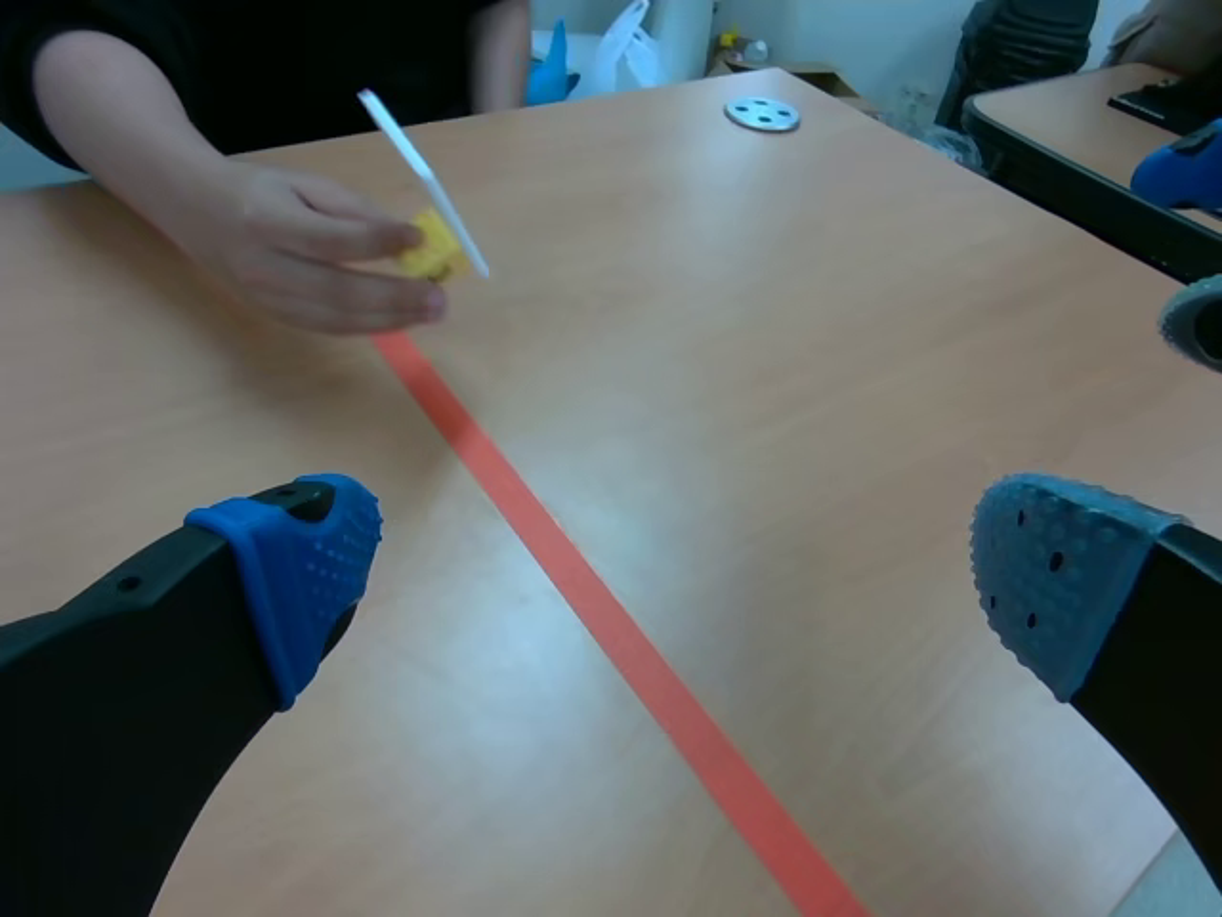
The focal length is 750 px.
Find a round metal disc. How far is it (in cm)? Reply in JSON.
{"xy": [757, 113], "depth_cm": 67.6}
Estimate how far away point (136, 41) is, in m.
0.43
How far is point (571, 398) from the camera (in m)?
0.41
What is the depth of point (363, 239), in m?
0.33
